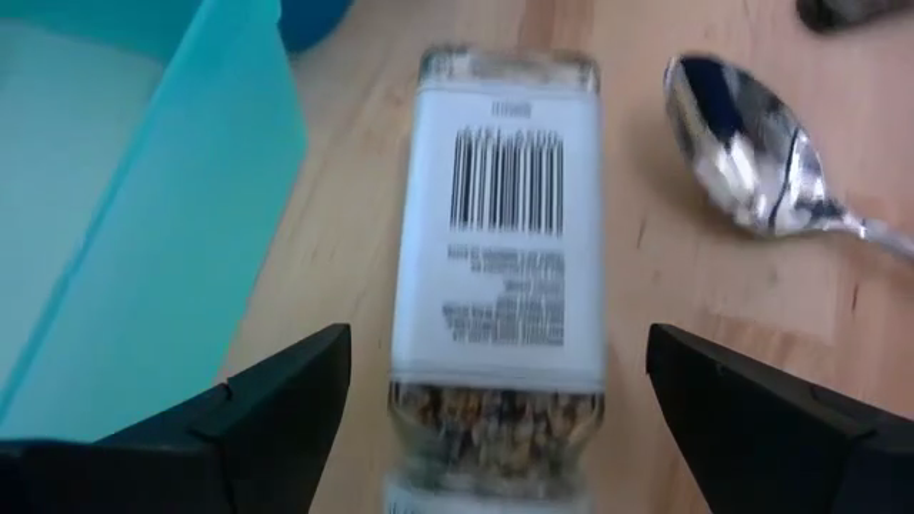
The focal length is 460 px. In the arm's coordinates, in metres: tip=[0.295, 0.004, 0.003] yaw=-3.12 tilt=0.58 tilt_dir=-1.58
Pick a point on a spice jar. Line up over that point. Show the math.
Spice jar: pixel (497, 244)
Going straight down, the gripper lands at: (503, 342)
Gap right in the picture ≈ -0.003 m
Gap up in the picture ≈ 0.017 m
Picture right, in the arm's axes = (cos(yaw), sin(yaw)) = (cos(-3.12), sin(-3.12)) = (-1.000, -0.022)
Picture up, in the arm's axes = (-sin(yaw), cos(yaw)) = (0.022, -1.000)
Move = gap right * picture right + gap up * picture up = -0.003 * (-1.000, -0.022) + 0.017 * (0.022, -1.000) = (0.003, -0.017) m
New position = tip + move = (0.295, 0.004) + (0.003, -0.017) = (0.298, -0.013) m
Distance to move = sqrt(0.003^2 + (-0.017)^2) = 0.017 m
Lined up already (within 0.02 m)? 0.017 < 0.02, so yes
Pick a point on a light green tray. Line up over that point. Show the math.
Light green tray: pixel (129, 244)
Going straight down, the gripper lands at: (503, 342)
Gap right in the picture ≈ -0.066 m
Gap up in the picture ≈ 0.014 m
Picture right, in the arm's axes = (cos(yaw), sin(yaw)) = (cos(-3.12), sin(-3.12)) = (-1.000, -0.022)
Picture up, in the arm's axes = (-sin(yaw), cos(yaw)) = (0.022, -1.000)
Move = gap right * picture right + gap up * picture up = -0.066 * (-1.000, -0.022) + 0.014 * (0.022, -1.000) = (0.066, -0.013) m
New position = tip + move = (0.295, 0.004) + (0.066, -0.013) = (0.361, -0.009) m
Distance to move = sqrt(0.066^2 + (-0.013)^2) = 0.067 m
Lined up already (within 0.02 m)? 0.067 >= 0.02, so no
